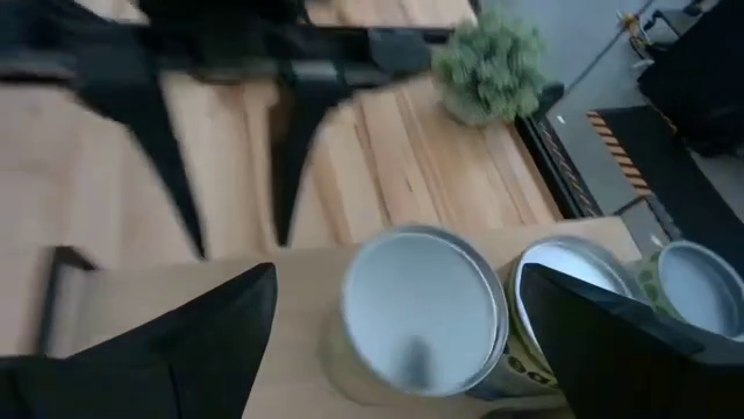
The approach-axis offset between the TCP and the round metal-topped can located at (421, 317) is 3 cm.
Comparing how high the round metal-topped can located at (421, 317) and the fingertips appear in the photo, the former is lower.
